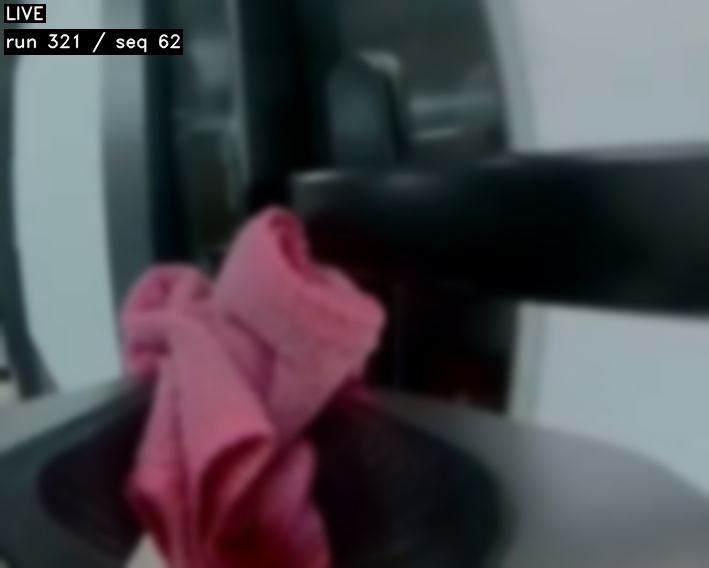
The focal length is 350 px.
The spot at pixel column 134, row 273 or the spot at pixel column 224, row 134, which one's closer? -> The spot at pixel column 224, row 134.
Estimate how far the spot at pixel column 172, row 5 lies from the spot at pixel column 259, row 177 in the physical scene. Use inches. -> Roughly 4.2 in.
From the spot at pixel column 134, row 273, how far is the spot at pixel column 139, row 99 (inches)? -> Roughly 3.5 in.
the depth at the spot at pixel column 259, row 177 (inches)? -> Roughly 5.0 in.
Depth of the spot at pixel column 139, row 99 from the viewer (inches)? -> Roughly 5.1 in.
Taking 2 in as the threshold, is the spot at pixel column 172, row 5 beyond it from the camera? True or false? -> True.
